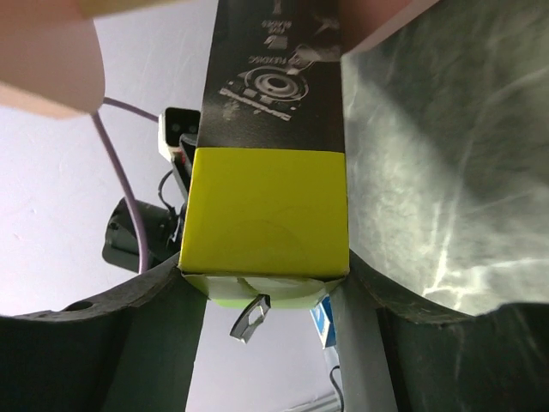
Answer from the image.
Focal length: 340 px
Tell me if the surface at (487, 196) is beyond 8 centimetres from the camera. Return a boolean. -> True
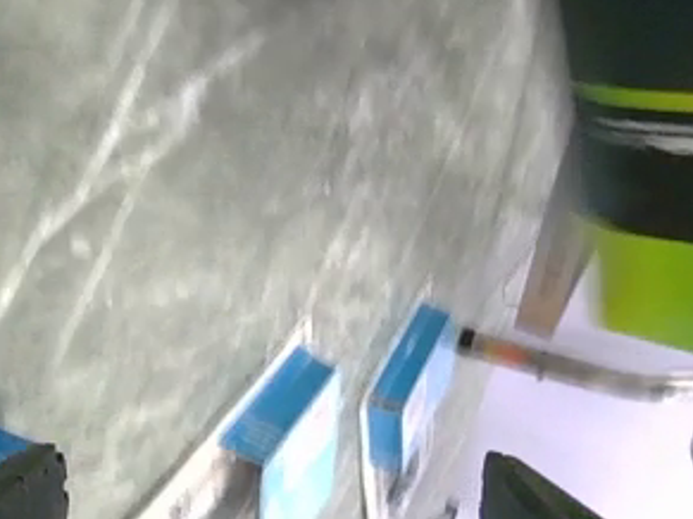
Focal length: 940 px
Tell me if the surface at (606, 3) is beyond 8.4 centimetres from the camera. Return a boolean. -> True
